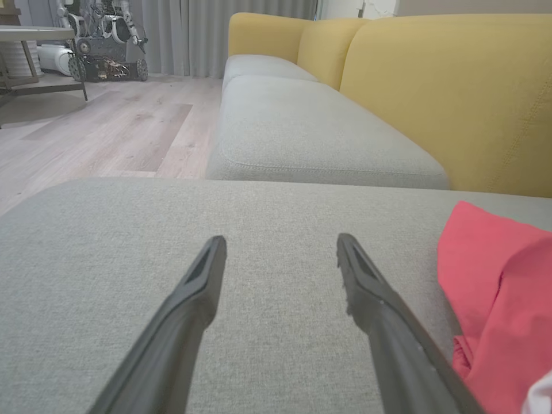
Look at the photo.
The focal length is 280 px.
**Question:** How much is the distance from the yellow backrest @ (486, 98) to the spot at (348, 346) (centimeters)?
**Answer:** 68.0 cm.

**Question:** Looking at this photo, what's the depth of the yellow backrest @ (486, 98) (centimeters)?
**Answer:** 61.1 cm.

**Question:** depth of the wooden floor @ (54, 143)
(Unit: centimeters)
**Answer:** 137.4 cm.

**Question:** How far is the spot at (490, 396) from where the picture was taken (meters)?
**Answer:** 0.139 m.

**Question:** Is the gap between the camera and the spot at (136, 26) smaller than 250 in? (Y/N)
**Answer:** Y.

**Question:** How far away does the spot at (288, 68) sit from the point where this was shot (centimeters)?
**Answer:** 191.3 cm.

